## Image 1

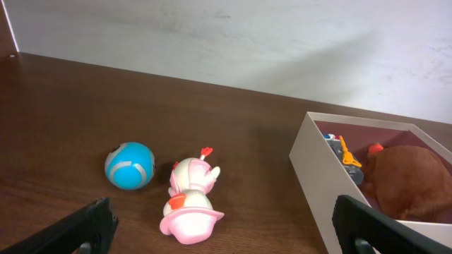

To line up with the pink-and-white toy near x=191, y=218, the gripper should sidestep left.
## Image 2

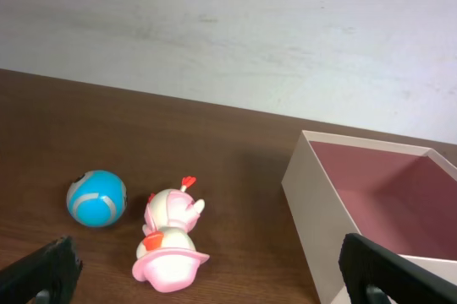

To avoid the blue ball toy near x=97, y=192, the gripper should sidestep right.
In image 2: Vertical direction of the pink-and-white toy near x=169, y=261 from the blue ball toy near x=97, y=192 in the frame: down
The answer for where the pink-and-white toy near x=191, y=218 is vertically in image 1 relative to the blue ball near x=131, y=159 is down.
